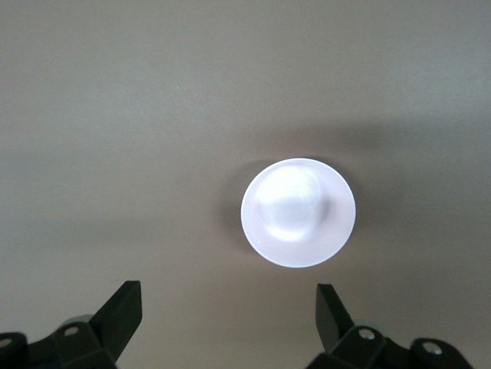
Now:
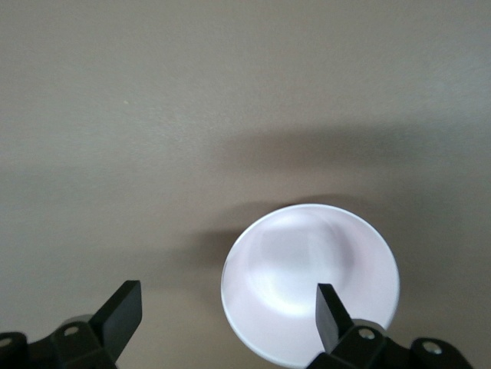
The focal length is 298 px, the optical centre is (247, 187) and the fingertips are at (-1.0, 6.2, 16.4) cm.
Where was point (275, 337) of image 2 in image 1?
[277, 252]
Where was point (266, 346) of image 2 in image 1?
[272, 255]
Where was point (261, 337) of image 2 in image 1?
[268, 251]
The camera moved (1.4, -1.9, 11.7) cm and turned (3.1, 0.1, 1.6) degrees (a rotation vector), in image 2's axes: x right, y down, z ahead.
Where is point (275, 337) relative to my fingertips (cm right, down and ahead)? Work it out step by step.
Same point in image 1: (277, 252)
Lens distortion: small
Corrected for the turn = (277, 252) rotated by (-3.1, -0.1, -1.6) degrees = (279, 268)
Shift in y = 268 - 337 = -69 px
Pixels from centre = 268 - 187 = 81 px
Depth = (focal length * move down - pixels from centre * move ahead) / shift = (298 * (-1.9) - 81 * 11.7) / (-69) = (-566.2 - 947.7) / (-69) = -1513.9 / (-69) = 21.9 cm
Right of the camera = (x - centre x) * depth / focal length = (275 - 247) * 21.9 / 298 = 2.1 cm
Down from the camera = (y - centre y) * depth / focal length = (337 - 187) * 21.9 / 298 = 11.0 cm
From the fingertips = (right, down, depth) - fingertips = (2.1, 11.0, 21.9) - (-1.0, 6.2, 16.4) = (3.1, 4.8, 5.5) cm
Would the fingertips close on that exact spot? no
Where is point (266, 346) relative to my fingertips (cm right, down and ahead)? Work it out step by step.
Same point in image 1: (272, 255)
Lens distortion: small
Corrected for the turn = (272, 255) rotated by (-3.1, -0.1, -1.6) degrees = (274, 271)
Shift in y = 271 - 346 = -75 px
Pixels from centre = 271 - 187 = 84 px
Depth = (focal length * move down - pixels from centre * move ahead) / shift = (298 * (-1.9) - 84 * 11.7) / (-75) = (-566.2 - 982.8) / (-75) = -1549 / (-75) = 20.7 cm
Right of the camera = (x - centre x) * depth / focal length = (266 - 247) * 20.7 / 298 = 1.3 cm
Down from the camera = (y - centre y) * depth / focal length = (346 - 187) * 20.7 / 298 = 11.0 cm
From the fingertips = (right, down, depth) - fingertips = (1.3, 11.0, 20.7) - (-1.0, 6.2, 16.4) = (2.3, 4.8, 4.3) cm
Would the fingertips close on that exact spot? no
